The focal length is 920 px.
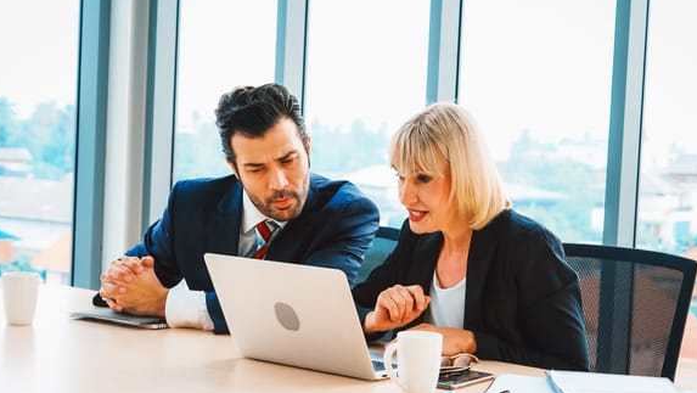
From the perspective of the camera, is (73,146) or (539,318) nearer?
(539,318)

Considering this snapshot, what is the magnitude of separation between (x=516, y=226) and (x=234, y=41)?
228 cm

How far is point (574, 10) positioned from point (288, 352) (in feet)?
6.19

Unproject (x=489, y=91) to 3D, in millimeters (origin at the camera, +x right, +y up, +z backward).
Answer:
(514, 381, -3345)

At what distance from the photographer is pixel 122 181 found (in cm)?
405

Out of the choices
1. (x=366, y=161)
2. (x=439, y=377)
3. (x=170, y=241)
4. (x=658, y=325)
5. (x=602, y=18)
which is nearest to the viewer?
(x=439, y=377)

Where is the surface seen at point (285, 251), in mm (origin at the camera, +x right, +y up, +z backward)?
(-165, -143, -2400)

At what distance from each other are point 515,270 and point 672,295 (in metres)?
0.35

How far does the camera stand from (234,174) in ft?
8.49

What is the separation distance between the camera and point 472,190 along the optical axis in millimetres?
2129

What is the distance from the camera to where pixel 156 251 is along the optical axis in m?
2.63

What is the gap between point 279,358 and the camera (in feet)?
5.97

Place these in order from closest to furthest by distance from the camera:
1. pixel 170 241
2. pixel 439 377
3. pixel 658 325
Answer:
pixel 439 377, pixel 658 325, pixel 170 241

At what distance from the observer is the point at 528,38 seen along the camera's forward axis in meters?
3.25

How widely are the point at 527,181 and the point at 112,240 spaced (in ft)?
6.18

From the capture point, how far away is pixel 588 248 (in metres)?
2.18

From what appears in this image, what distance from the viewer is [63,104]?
4045 millimetres

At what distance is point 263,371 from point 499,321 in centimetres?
59

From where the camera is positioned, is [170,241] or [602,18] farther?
[602,18]

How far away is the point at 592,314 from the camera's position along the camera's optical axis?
216 cm

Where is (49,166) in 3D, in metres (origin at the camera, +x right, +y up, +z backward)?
(-1.30, 0.13, -4.03)

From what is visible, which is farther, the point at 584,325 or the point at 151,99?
the point at 151,99

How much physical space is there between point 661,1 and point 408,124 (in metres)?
1.28
